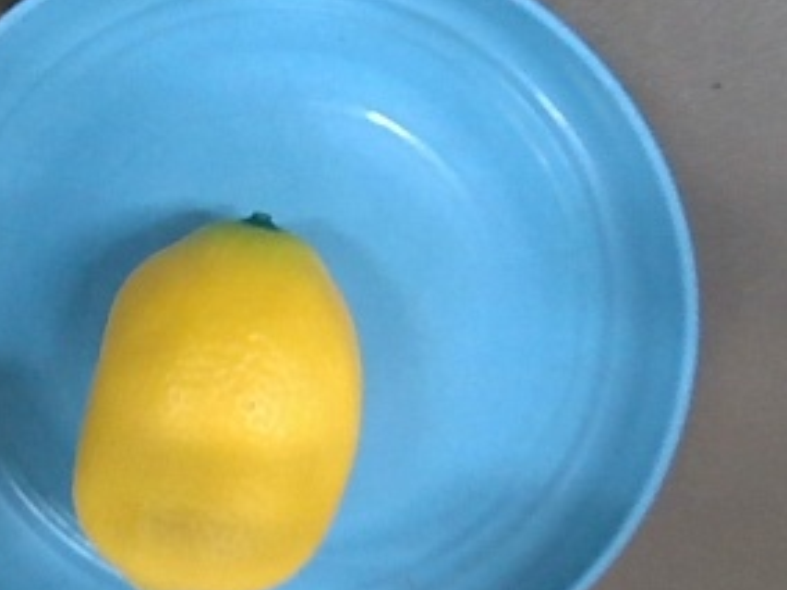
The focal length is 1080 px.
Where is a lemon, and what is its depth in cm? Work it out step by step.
Position in the image: (220, 411)
Endpoints: (92, 384), (357, 445)
Span in pixels = √((357 − 92)² + (445 − 384)²) = 272 px
Actual span ≈ 5.8 cm
Depth = focal length × actual span ÷ span in pixels = 1080 × 5.8 ÷ 272 = 23.0 cm
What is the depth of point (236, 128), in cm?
26.0
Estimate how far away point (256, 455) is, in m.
0.217
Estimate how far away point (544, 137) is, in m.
0.251
